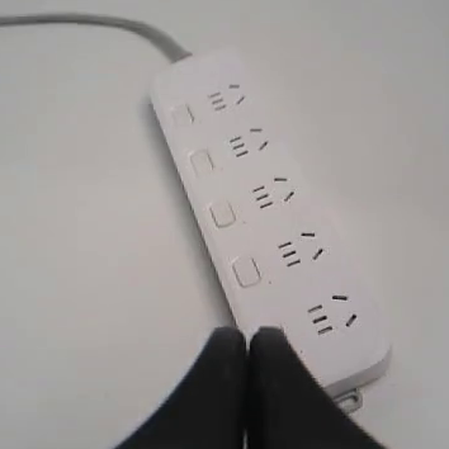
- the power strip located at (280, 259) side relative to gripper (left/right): Right.
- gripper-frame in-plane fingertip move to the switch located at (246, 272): Right: 0.2 inches and down: 2.7 inches.
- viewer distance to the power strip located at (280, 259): 13.5 inches.
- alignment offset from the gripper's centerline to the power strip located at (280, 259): Right: 0.9 inches and down: 2.4 inches.
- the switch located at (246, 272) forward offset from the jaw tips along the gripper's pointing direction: 8.3 inches.
